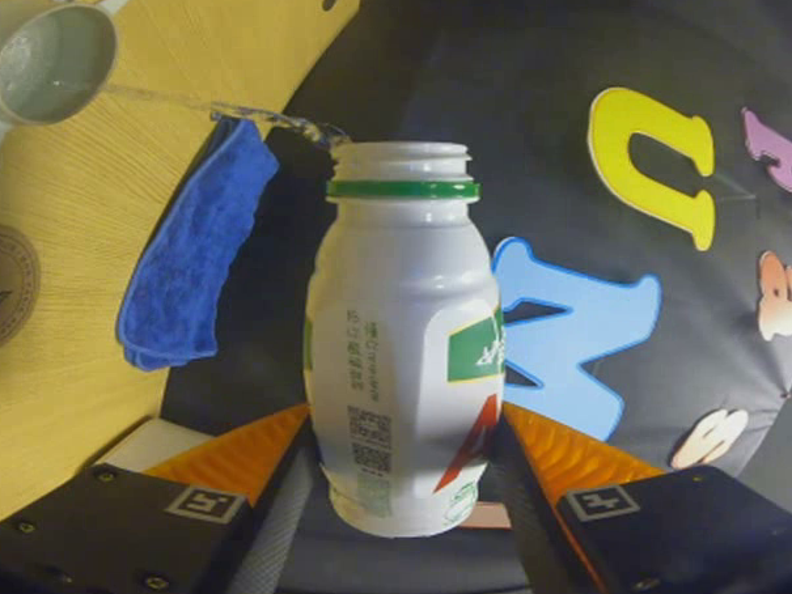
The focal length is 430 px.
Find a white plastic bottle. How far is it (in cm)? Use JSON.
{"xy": [402, 295], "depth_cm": 9.8}
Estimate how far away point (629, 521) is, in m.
0.06
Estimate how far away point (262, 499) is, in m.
0.09
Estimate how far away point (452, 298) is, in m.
0.10
